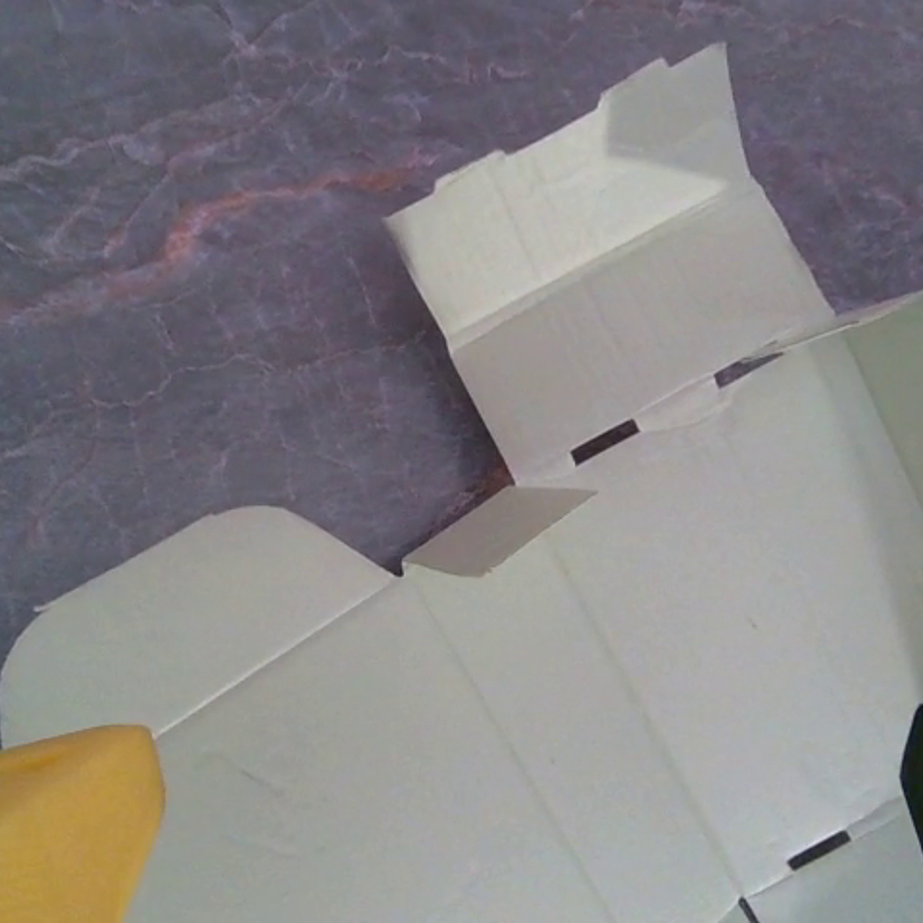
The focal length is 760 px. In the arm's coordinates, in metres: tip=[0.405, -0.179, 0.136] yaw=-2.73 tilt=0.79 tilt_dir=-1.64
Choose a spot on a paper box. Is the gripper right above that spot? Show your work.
Paper box: at (625, 700)
Going straight down, the gripper lands at: (346, 691)
Error right in the image ≈ 0.081 m
Error up in the image ≈ -0.006 m
Image right, in the arm's axes = (cos(yaw), sin(yaw)) = (cos(-2.73), sin(-2.73)) = (-0.916, -0.400)
Image up, in the arm's axes = (-sin(yaw), cos(yaw)) = (0.400, -0.916)
Move = error right × image right + error up × image up = 0.081 × (-0.916, -0.400) + (-0.006) × (0.400, -0.916) = (-0.077, -0.027) m
Goal = tip + move = (0.405, -0.179) + (-0.077, -0.027) = (0.328, -0.206) m
Length of the move = √((-0.077)² + (-0.027)²) = 0.082 m
Lined up (within 0.02 m)? 0.082 ≥ 0.02, so no
